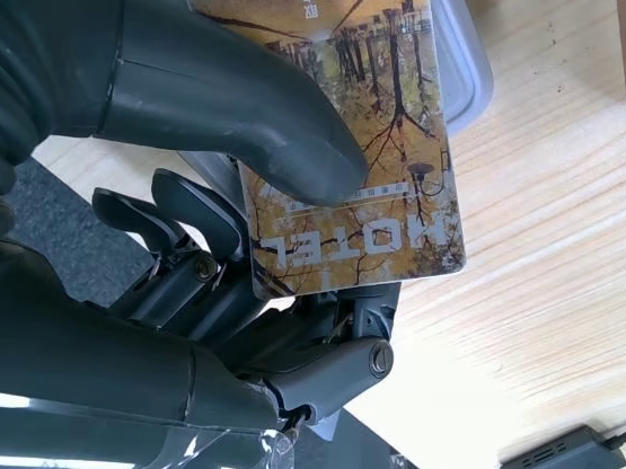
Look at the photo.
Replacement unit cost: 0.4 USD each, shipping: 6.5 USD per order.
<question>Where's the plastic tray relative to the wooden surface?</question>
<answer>The tray is sitting on the wooden surface.</answer>
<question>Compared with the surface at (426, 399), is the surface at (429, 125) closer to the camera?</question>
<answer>Yes.</answer>
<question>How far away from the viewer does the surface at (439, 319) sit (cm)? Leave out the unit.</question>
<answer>23</answer>
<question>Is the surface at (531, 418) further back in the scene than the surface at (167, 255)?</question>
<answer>Yes.</answer>
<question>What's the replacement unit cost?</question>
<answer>0.4 USD each</answer>
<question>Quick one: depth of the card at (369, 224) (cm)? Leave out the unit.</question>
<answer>13</answer>
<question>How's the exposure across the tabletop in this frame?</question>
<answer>It's bright, with a washed-out patch near the bottom of the wood surface.</answer>
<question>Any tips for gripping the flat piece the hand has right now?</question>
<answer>Pinch gently, don't bend it.</answer>
